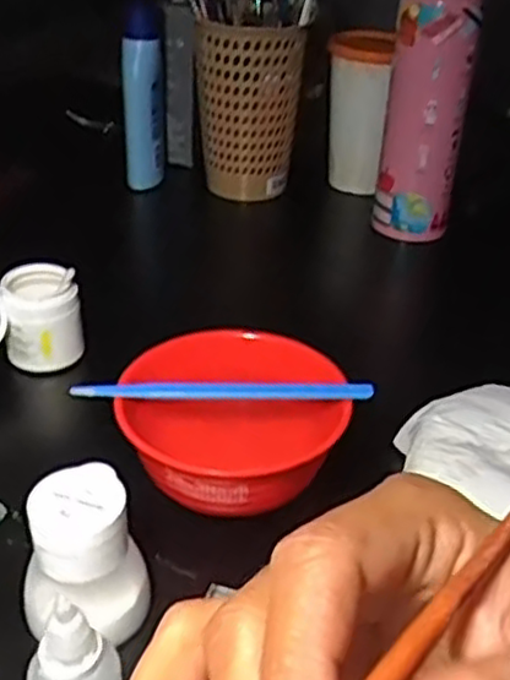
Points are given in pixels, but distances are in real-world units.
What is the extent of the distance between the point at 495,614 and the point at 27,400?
1.215 feet

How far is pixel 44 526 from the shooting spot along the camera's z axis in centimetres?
31.5

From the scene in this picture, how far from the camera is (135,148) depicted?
70.9 centimetres

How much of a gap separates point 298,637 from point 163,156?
2.035ft

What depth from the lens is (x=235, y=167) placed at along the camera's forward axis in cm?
69.8

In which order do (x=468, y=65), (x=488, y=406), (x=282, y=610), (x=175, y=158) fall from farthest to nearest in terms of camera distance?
(x=175, y=158) → (x=468, y=65) → (x=488, y=406) → (x=282, y=610)

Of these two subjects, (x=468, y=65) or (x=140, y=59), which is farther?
(x=140, y=59)

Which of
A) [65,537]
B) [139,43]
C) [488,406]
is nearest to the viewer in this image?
[65,537]

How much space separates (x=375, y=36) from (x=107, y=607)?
526 millimetres

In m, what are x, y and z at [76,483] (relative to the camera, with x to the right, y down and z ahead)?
(-0.070, 0.056, 0.327)

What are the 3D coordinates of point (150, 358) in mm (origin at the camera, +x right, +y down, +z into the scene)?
(-55, 10, 440)

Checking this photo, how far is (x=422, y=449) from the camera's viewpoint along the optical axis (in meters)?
0.392

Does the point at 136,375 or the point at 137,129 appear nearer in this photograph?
the point at 136,375

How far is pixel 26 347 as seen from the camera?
0.482m

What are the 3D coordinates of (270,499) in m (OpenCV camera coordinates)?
(0.007, 0.072, 0.372)

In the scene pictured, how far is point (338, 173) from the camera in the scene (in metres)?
0.731

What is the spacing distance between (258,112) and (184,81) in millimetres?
99

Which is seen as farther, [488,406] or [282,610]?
[488,406]

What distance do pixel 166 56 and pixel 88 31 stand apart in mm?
104

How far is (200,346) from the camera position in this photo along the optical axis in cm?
43.8

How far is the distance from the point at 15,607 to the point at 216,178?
452 mm

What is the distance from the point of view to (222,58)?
63.9 cm

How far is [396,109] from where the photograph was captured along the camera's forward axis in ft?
2.019
